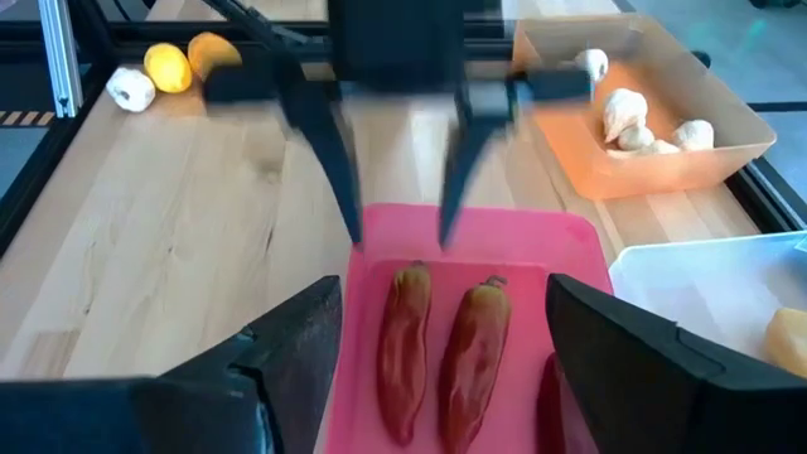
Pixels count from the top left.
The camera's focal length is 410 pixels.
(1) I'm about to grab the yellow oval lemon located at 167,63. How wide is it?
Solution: approx. 45 mm
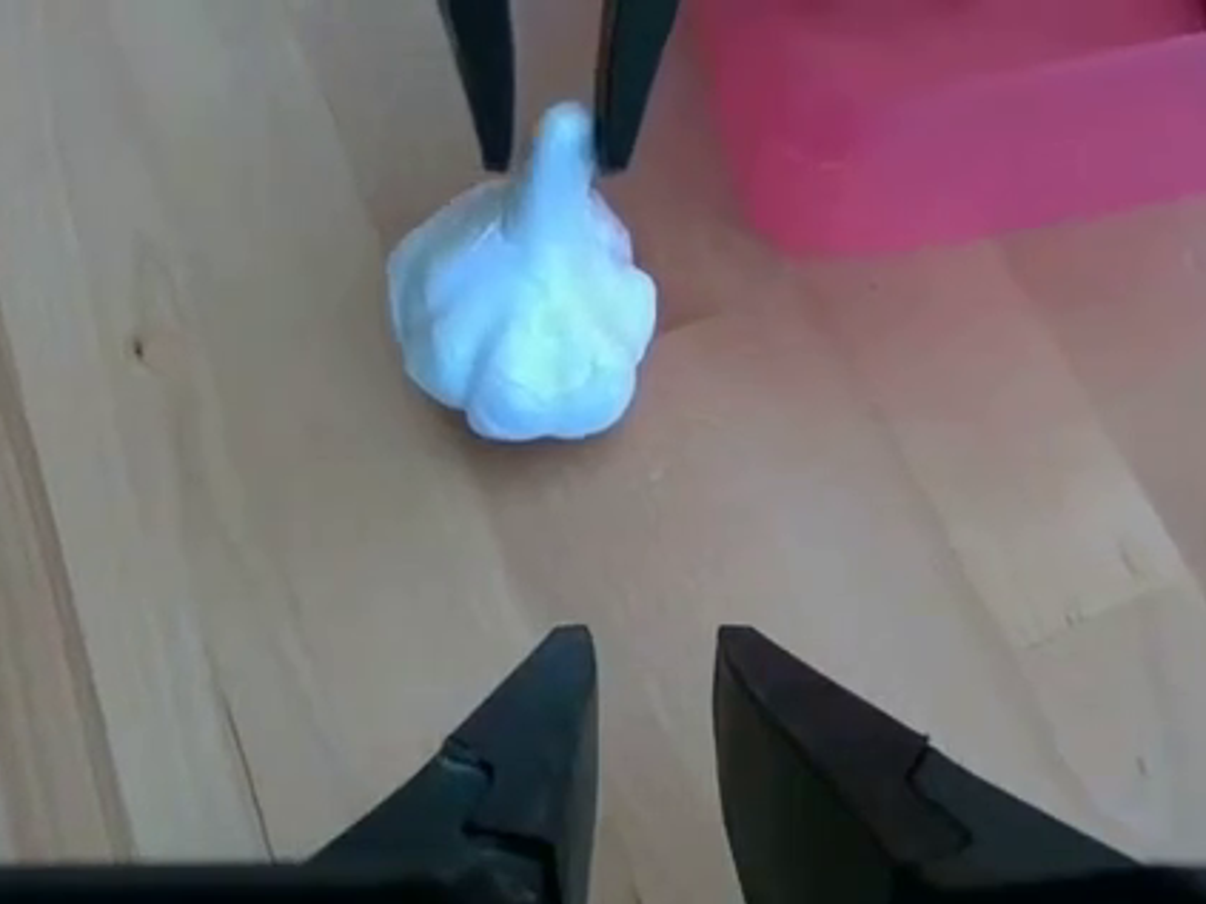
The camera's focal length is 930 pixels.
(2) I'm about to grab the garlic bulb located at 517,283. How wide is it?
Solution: approx. 51 mm
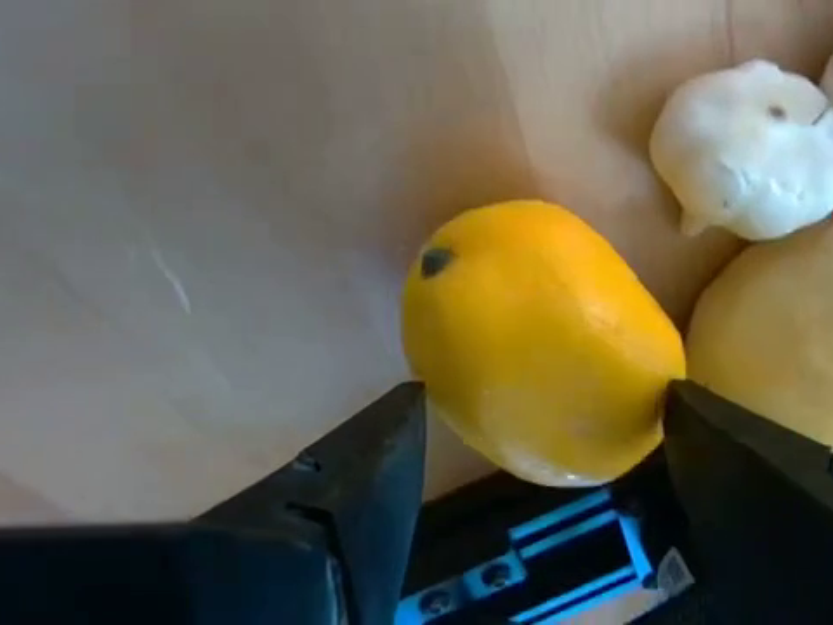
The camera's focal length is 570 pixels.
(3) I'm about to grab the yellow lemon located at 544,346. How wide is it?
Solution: approx. 60 mm
